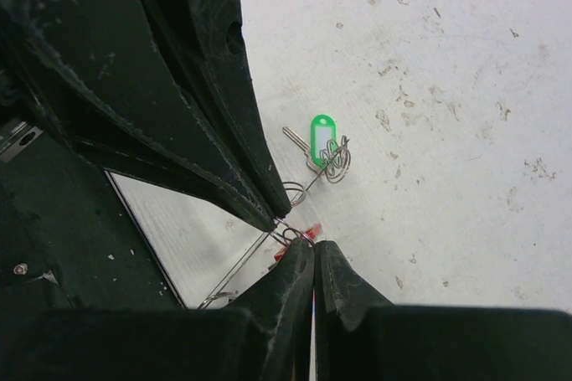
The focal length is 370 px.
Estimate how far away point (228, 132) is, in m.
0.12
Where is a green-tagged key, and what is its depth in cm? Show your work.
Position in the image: (322, 125)
Edges: (323, 115), (323, 167)
Size in the image = 167 - 115 = 52 px
Physical size ≈ 4.8 cm
Depth = focal length × physical size / size in the image = 370 × 4.8 / 52 = 34.2 cm
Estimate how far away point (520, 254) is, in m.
0.34
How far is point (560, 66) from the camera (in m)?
0.40
